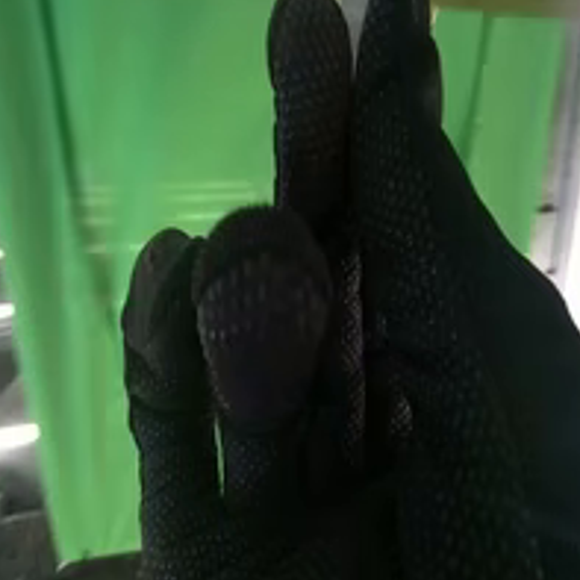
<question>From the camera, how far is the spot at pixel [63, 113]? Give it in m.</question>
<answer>approximately 1.053 m</answer>
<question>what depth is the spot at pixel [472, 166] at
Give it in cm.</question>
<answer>approximately 118.5 cm</answer>
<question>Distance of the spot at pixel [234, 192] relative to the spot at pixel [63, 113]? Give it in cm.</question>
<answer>approximately 54.1 cm</answer>
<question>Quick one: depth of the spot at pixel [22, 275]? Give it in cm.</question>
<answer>approximately 109.0 cm</answer>
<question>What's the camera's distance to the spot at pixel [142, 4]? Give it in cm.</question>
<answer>approximately 102.3 cm</answer>
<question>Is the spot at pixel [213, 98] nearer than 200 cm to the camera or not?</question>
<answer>yes</answer>
